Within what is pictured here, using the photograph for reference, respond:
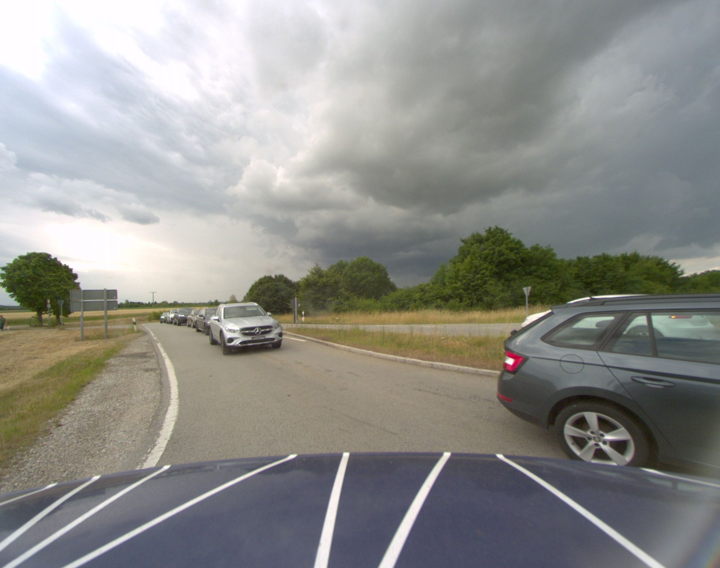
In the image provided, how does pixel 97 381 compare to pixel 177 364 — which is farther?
pixel 177 364

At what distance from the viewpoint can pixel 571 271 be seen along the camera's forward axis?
33.7 metres

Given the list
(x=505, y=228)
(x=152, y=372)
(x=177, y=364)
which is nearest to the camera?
(x=152, y=372)

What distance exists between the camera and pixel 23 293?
30443 millimetres

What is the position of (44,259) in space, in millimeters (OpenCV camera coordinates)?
(-35060, -2670, 31785)

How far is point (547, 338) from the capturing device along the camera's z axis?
9.49 ft

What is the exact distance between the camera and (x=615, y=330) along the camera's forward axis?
8.34 ft

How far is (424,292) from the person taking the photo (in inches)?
1348

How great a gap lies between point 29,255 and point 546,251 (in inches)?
2222

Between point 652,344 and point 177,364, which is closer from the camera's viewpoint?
point 652,344

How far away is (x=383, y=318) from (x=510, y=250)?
61.4 feet

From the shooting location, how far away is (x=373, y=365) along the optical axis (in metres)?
7.34

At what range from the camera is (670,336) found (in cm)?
231

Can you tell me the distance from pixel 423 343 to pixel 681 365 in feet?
21.7

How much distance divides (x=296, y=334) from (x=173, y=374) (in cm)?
639

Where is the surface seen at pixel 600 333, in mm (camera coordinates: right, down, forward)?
(2039, 432, 2622)

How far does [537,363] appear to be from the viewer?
277 cm

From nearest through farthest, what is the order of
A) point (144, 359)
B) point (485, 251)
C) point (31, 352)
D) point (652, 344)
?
point (652, 344) → point (144, 359) → point (31, 352) → point (485, 251)

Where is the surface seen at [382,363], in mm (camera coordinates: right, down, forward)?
(557, 1989, 7353)

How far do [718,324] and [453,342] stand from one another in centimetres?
713

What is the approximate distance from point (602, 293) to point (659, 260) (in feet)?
54.9

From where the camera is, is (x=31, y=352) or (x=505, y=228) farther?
(x=505, y=228)

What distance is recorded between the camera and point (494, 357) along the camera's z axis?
6.74 meters
